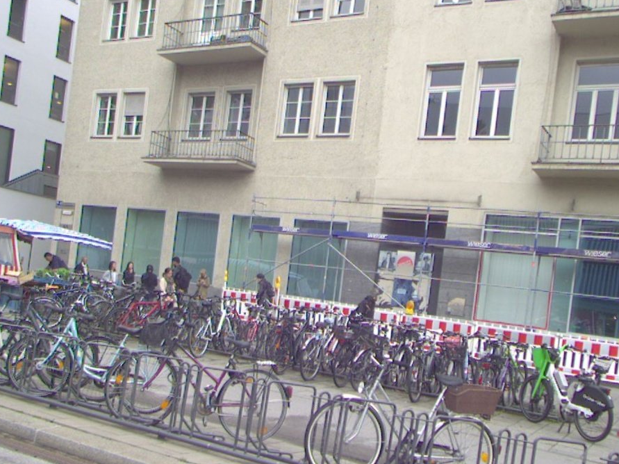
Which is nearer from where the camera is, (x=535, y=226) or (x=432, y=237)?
(x=535, y=226)

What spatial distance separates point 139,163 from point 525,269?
15.3 meters

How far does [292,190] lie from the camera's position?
23.6 m

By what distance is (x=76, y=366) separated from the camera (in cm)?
683

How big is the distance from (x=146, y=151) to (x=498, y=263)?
14.3 meters

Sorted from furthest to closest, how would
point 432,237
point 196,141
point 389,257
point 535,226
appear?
point 196,141 → point 432,237 → point 389,257 → point 535,226

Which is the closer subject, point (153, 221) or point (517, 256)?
point (517, 256)

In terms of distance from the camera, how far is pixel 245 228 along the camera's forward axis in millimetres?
24541

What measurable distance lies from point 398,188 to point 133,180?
11.3 meters

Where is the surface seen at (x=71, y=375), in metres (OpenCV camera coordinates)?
(-2.46, 1.42, 6.95)

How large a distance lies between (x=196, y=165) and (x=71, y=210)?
7.23 m

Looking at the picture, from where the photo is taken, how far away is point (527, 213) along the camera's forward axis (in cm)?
1945

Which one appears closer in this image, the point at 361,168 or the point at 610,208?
the point at 610,208

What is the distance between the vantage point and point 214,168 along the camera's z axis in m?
25.3

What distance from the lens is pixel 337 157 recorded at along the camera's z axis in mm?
22872

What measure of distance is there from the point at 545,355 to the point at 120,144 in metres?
22.0

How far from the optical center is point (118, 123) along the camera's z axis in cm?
2821

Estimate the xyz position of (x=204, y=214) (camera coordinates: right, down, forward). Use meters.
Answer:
(-3.92, -0.62, 25.69)

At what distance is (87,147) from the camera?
28.9m

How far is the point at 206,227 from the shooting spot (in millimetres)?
25676

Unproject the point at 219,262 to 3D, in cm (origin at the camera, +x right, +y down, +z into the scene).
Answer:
(-324, 106, 2472)

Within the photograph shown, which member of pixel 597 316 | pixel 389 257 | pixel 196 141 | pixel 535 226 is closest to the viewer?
pixel 597 316

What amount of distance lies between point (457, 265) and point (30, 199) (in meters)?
22.4
